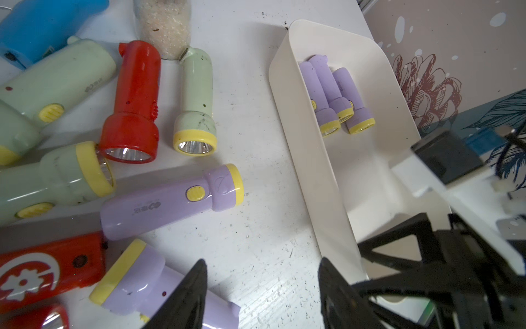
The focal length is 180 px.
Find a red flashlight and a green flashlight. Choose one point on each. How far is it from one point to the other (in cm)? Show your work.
Red flashlight: at (128, 143), depth ≈ 15.8 cm
Green flashlight: at (194, 128), depth ≈ 18.5 cm
Offset in the image plane ≈ 4.9 cm
Depth offset = 18.5 - 15.8 = 2.7 cm
Distance = sqrt(offset in the image plane^2 + depth offset^2) = sqrt(4.9^2 + 2.7^2) = 5.6 cm
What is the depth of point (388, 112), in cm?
37.5
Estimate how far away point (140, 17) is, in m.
0.20
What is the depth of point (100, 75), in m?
0.18
